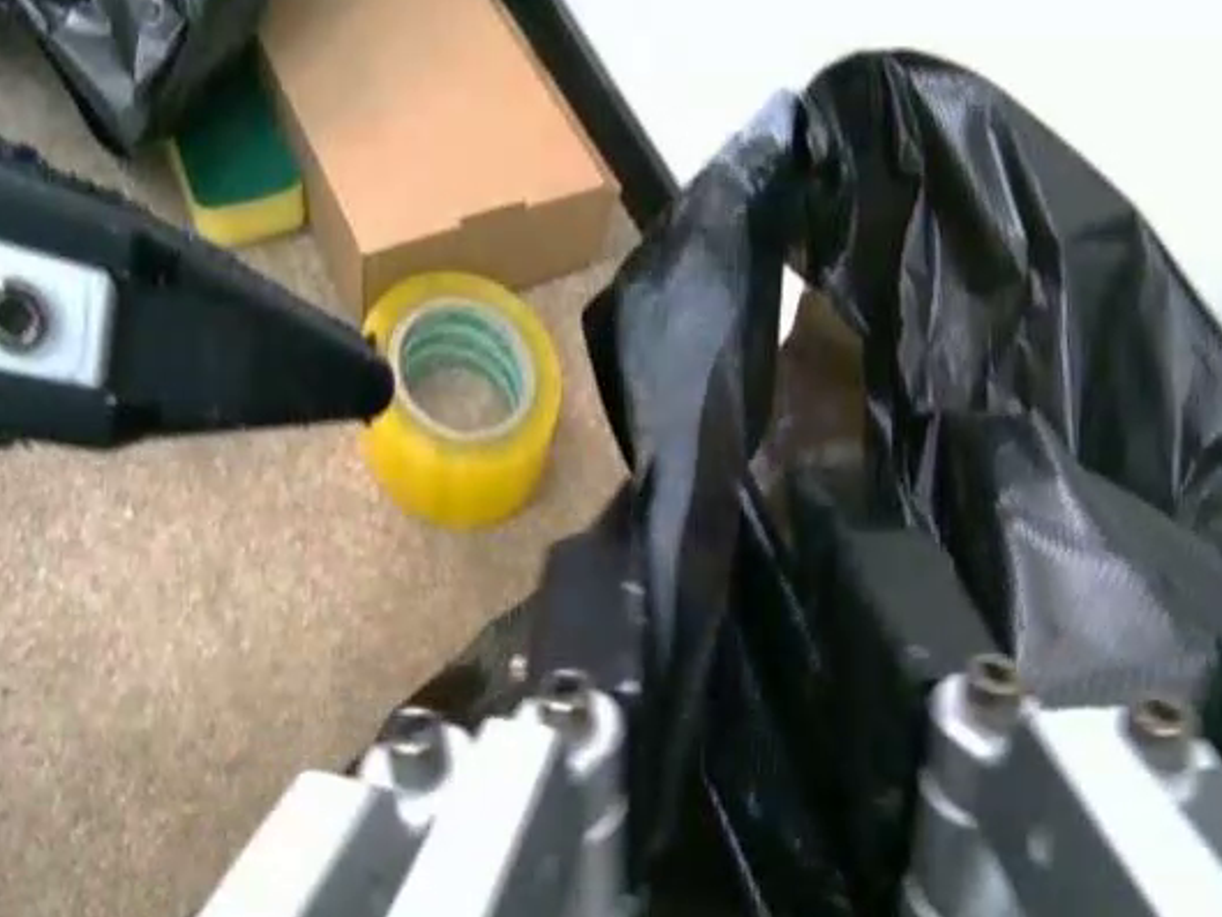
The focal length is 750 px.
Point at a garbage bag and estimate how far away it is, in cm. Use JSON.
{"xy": [135, 35], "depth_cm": 42.1}
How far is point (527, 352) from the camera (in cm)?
47.4
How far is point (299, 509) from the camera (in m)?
0.421
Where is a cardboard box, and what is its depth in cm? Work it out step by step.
Location: (444, 151)
Endpoints: (298, 154), (552, 82)
Apparent span = √((552 - 298)² + (154 - 82)²) = 264 px
Physical span ≈ 19.0 cm
Depth = focal length × physical span / apparent span = 750 × 19.0 / 264 = 54.0 cm
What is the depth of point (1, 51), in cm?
47.4
